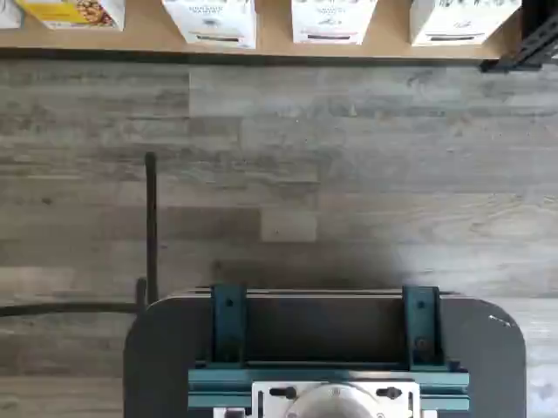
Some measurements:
how far is it the spot at 98,176 to the tan board at 271,39
Use a full sentence.
In the real scene, the spot at 98,176 and the tan board at 271,39 are separated by 41.3 cm, point to point.
What's the depth of the tan board at 271,39 in this frame? Use a full sentence.
The tan board at 271,39 is at a depth of 92.4 cm.
what depth is the spot at 59,49 at
Use a full sentence.
As far as I can tell, the spot at 59,49 is 94.8 cm from the camera.
What depth would a depth sensor at the camera report for the spot at 98,176? Use a full sentence.
The camera sees the spot at 98,176 at a depth of 100.3 cm.
I'd like the distance from the camera to the spot at 123,212. Use a full sentence.
The camera is separated from the spot at 123,212 by 100.1 cm.
If you measured straight from the spot at 123,212 to the spot at 439,56 with a ruler, what would you get? Reply in plain English.
Straight-line distance, the spot at 123,212 to the spot at 439,56: 64.1 cm.
how far between the spot at 282,248 and the spot at 414,70
Use a full sentence.
The segment joining the spot at 282,248 and the spot at 414,70 has a length of 41.5 cm.
Looking at this photo, what's the depth of the spot at 414,70? Use a full sentence.
The camera sees the spot at 414,70 at a depth of 98.8 cm.
